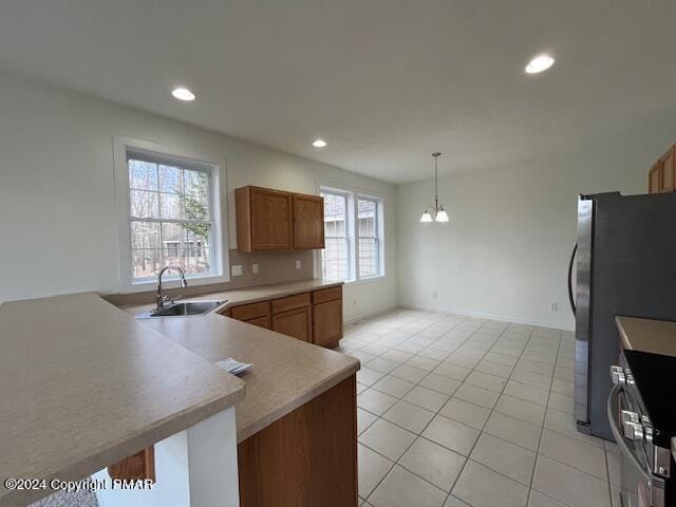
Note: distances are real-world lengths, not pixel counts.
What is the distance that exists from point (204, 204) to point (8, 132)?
4.83 feet

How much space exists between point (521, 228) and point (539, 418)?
327 centimetres

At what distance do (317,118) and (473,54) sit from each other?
1480mm

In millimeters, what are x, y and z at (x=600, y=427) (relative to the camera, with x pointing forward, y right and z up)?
(2010, 1889, -1251)

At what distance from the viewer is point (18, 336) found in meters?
1.18

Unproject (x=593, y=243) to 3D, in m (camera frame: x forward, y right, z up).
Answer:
(2.04, 1.86, 0.07)

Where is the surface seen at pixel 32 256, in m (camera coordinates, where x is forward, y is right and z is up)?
(2.11, -2.31, -0.02)

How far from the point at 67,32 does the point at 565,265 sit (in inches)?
230

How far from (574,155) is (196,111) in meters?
5.03

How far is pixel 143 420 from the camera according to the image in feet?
1.84

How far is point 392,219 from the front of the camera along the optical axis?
6.04m

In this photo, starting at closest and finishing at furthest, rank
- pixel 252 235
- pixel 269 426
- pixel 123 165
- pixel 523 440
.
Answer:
1. pixel 269 426
2. pixel 523 440
3. pixel 123 165
4. pixel 252 235

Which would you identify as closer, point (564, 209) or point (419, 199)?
point (564, 209)

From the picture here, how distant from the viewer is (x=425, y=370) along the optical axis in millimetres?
3102

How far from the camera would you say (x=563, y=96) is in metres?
2.49

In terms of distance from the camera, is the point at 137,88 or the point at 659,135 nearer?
the point at 137,88

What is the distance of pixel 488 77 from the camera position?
7.19ft

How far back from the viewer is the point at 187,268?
9.96ft

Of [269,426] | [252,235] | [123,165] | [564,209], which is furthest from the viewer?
[564,209]

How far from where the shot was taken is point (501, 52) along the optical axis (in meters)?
1.90

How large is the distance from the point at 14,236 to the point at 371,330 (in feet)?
13.5

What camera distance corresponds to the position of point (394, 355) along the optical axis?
3523 mm

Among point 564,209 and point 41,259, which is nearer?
point 41,259
